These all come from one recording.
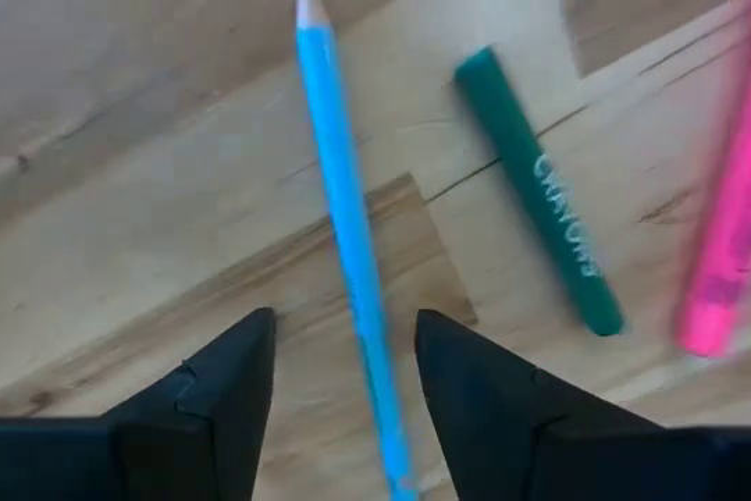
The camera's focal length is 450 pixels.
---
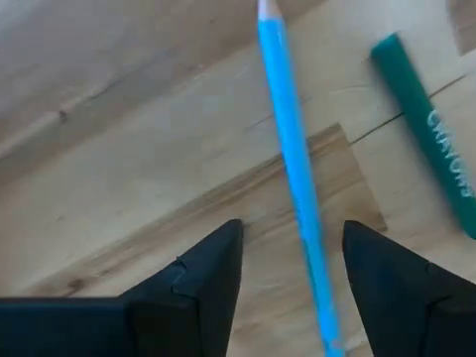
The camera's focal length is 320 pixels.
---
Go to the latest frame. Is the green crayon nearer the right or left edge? Right.
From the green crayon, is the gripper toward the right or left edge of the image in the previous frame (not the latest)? Left.
